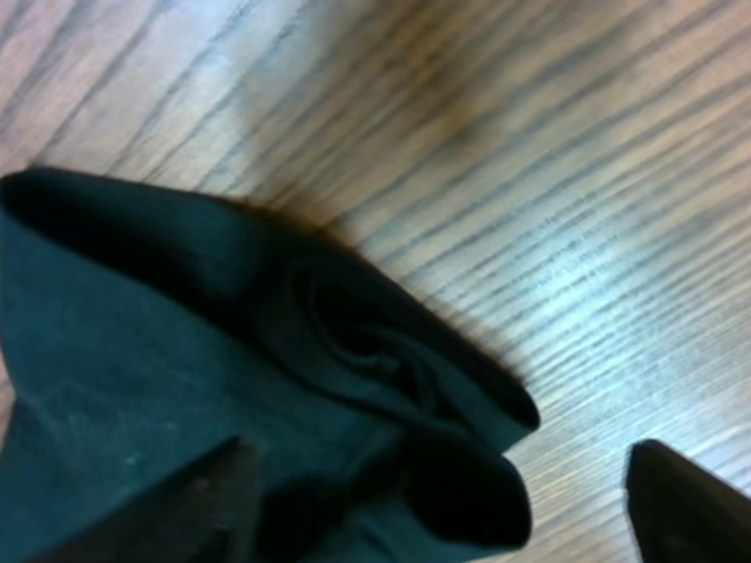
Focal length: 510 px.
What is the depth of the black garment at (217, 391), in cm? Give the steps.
Real size ≈ 16.8 cm
Edges: (6, 365), (529, 431)
Size in pixels = √((529 - 6)² + (431 - 365)²) = 527 px
Depth = focal length · real size / size in pixels = 510 · 16.8 / 527 = 16.3 cm
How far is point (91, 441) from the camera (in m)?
0.165
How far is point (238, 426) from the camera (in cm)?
16.8
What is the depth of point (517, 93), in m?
0.125
